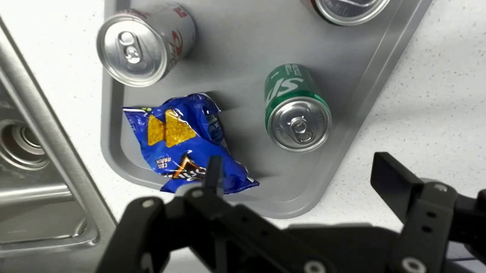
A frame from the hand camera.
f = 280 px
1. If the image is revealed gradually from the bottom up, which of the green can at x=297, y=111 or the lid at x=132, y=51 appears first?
The green can.
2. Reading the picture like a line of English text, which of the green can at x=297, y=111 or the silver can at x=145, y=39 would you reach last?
The green can.
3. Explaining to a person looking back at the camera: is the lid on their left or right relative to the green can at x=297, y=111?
Right.
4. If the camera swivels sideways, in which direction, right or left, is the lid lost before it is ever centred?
Right.
